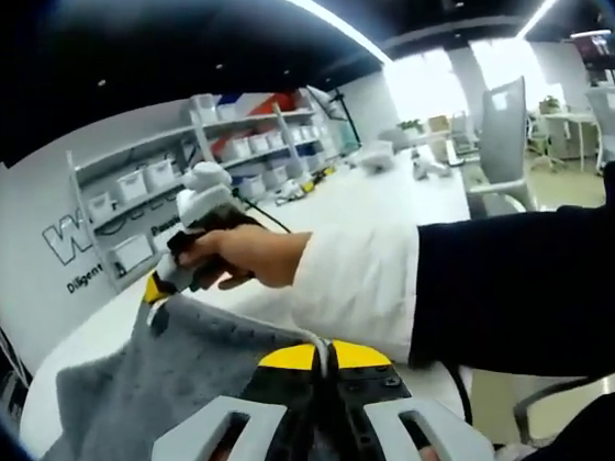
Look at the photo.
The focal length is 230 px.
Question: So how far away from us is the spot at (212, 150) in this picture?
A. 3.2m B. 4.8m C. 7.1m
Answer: A.

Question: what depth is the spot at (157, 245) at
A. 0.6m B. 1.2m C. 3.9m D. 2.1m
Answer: D.

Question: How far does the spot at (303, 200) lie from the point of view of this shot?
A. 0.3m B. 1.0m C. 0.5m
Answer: B.

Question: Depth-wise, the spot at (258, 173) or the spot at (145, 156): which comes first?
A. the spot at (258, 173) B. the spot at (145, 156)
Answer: B.

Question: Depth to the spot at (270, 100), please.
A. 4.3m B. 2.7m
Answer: A.

